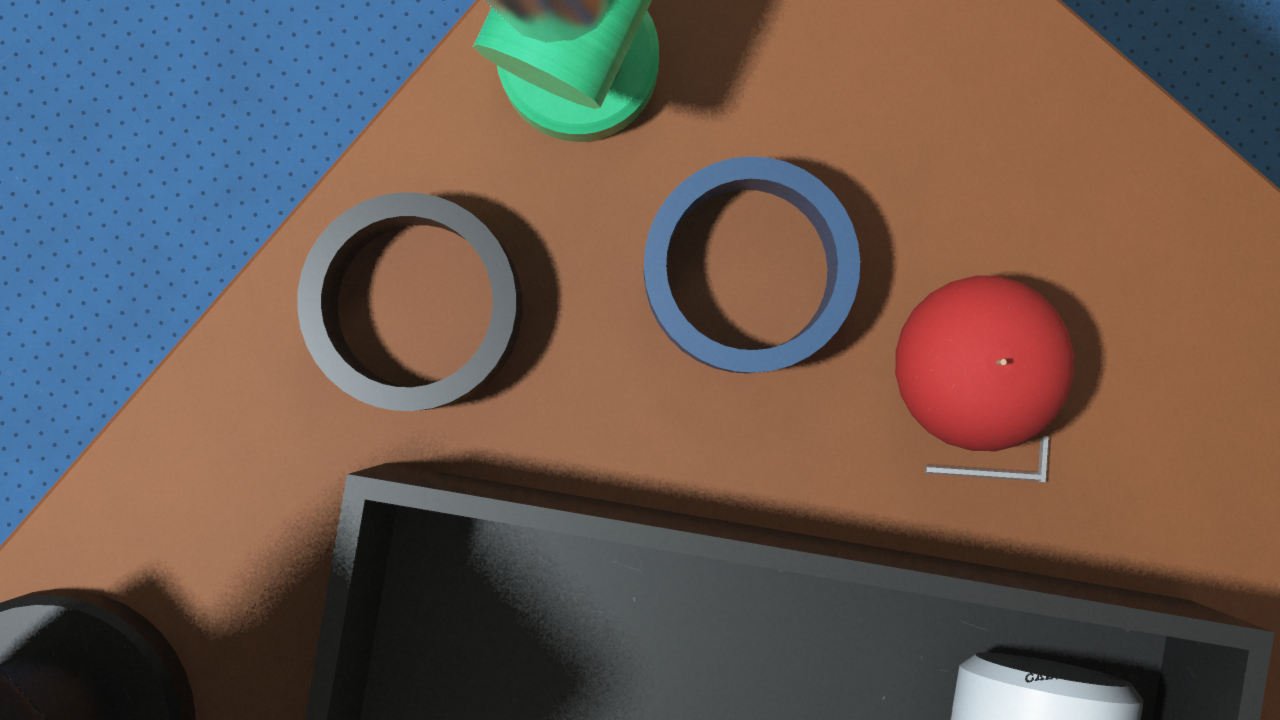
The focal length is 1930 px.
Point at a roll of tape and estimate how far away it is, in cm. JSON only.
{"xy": [334, 267], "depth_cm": 87.0}
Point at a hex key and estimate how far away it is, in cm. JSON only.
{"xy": [999, 473], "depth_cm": 89.8}
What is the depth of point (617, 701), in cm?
89.7
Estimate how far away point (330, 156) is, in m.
1.698
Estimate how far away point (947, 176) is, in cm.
90.4
